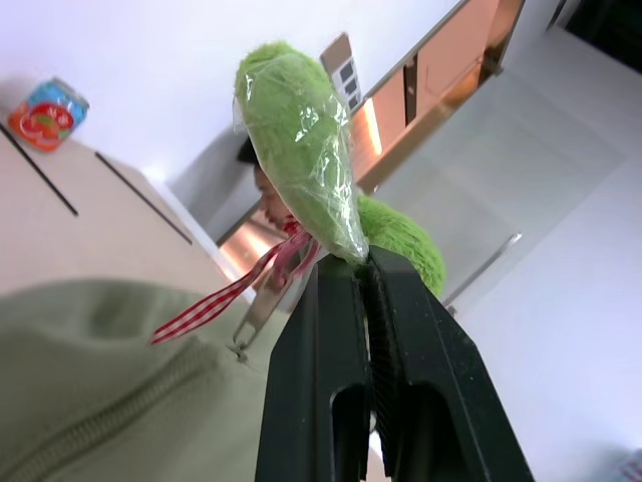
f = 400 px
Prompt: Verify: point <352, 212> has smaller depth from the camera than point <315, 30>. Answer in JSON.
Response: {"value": true}

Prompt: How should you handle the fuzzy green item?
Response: Grip gently, without tearing the plastic.

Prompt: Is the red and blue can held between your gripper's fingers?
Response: No, the can is off in the background.

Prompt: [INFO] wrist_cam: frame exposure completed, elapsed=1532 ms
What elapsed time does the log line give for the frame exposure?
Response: The log line gives an elapsed time of 1532 ms.

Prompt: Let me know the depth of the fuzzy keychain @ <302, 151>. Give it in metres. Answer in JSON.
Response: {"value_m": 0.079}

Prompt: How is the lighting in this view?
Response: Bright, with some glare off shiny surfaces.

